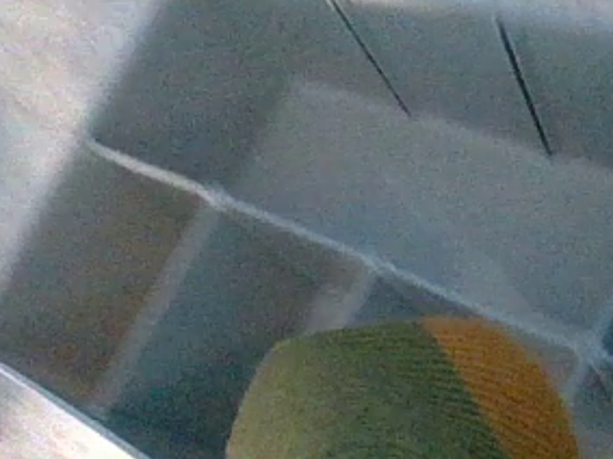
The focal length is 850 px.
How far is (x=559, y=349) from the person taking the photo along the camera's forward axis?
19.7 cm

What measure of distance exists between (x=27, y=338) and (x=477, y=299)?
0.493 feet

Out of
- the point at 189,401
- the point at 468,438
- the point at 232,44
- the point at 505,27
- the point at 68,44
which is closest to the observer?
the point at 468,438

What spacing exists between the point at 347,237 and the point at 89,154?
96 mm

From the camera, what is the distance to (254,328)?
0.28 m

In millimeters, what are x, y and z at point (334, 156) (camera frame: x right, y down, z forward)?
(12, -28, 343)

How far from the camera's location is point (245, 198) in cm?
35.5

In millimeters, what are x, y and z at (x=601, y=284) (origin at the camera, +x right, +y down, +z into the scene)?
(98, 18, 274)

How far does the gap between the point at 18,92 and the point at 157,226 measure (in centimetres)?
19.1

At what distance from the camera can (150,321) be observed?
25.6cm

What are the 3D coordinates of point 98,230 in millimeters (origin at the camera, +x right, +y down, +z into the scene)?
(-69, 1, 293)

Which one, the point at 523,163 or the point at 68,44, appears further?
the point at 68,44

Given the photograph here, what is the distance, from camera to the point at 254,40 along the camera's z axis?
1.090 ft

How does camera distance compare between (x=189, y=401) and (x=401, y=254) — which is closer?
(x=189, y=401)

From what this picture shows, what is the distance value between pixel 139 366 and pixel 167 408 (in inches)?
0.75

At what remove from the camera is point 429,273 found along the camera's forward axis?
0.30 m

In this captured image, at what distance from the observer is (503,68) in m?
0.26

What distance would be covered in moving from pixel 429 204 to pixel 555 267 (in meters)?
0.05

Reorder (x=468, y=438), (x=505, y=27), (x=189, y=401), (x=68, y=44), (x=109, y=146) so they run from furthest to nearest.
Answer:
(x=68, y=44), (x=109, y=146), (x=189, y=401), (x=505, y=27), (x=468, y=438)

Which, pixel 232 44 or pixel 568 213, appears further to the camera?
pixel 232 44

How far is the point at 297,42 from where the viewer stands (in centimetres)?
32.5

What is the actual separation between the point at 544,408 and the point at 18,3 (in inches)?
17.86

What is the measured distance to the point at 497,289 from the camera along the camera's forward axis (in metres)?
0.29
